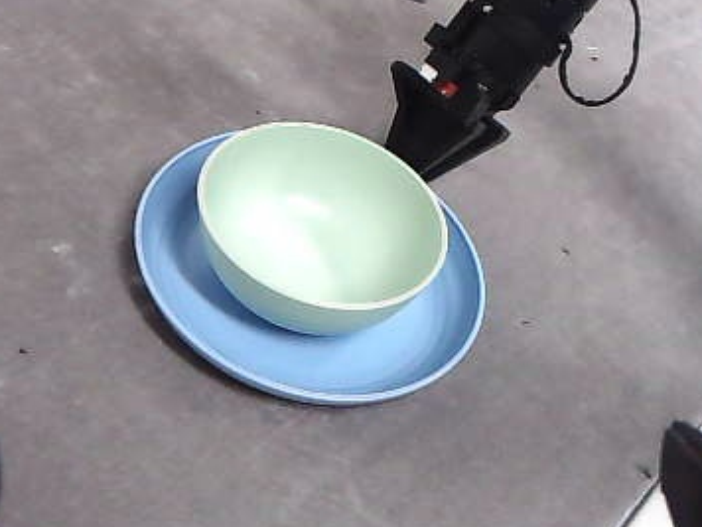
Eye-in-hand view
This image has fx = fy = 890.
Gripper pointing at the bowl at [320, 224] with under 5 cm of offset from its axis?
No

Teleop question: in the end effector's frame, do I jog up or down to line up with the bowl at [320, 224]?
The gripper should go down.

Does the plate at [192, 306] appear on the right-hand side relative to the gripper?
No

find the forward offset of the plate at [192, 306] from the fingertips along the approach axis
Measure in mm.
Roughly 321 mm.

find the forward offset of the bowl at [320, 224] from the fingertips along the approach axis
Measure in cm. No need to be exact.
About 40 cm along the axis.

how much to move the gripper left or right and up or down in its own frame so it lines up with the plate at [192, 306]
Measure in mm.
It's 76 mm left and 127 mm down.

